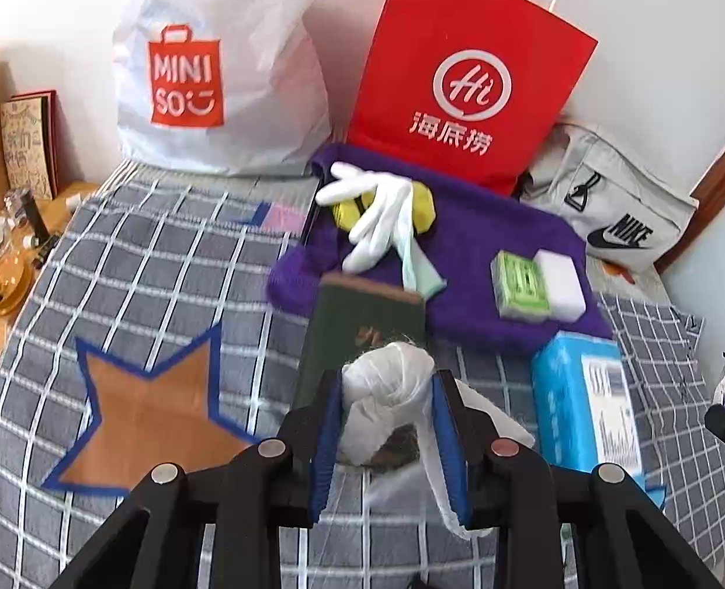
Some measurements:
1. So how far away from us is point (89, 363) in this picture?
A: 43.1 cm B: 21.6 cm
B
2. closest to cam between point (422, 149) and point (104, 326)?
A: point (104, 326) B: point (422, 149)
A
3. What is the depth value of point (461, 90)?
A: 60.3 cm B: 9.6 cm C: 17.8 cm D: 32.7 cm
D
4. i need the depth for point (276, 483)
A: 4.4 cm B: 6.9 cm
B
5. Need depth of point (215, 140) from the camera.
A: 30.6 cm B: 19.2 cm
A
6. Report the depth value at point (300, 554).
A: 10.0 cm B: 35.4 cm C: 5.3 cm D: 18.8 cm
D
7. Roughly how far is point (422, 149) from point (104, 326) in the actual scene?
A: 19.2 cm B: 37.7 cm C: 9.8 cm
B
